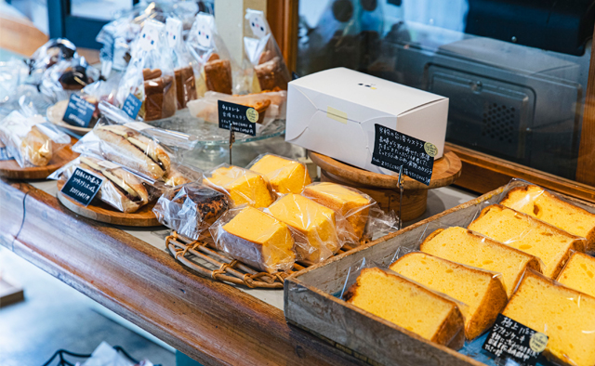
Which object, the cardboard box lid or the clear cellophane wrapper at (151, 75), has the longer longest side? Tell me briefly.
In real life, the cardboard box lid.
Actual length of the white paper box, please. A rough figure will do. Tell me briefly.
Estimated 22 centimeters.
Compute the depth of the yellow sponge cake at (480, 254) in camera coordinates. A rough figure will do. Answer in a sentence.
I'd estimate 102 centimeters.
Determine whether the clear cellophane wrapper at (151, 75) is wider than 5 centimeters.
yep
Work out how far the white paper box at (356, 114) is from the cardboard box lid at (360, 92). A rough figure will do. Answer in a sentence.
That's roughly 5 centimeters.
how far the wooden tray at (110, 212) from the yellow sponge cake at (480, 254)
A rough figure will do. Tell me briefly.
50 centimeters
